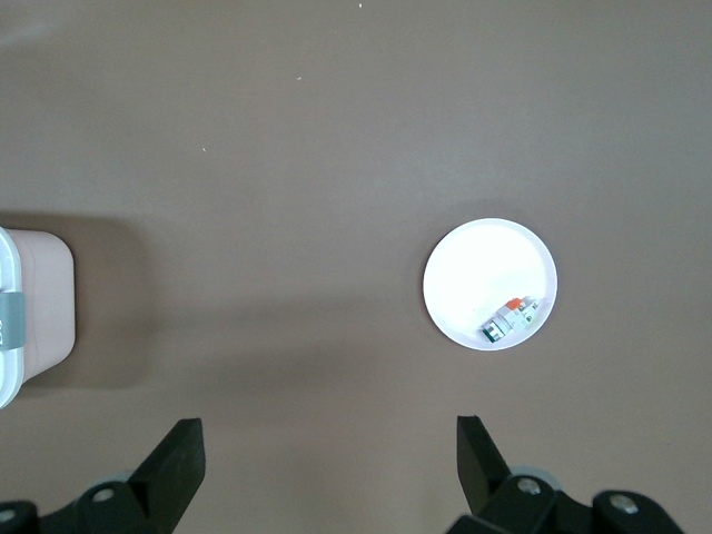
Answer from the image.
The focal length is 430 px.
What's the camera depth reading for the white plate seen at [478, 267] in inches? 23.8 in
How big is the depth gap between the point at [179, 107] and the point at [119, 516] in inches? 20.1 in
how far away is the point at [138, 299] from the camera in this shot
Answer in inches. 24.9 in
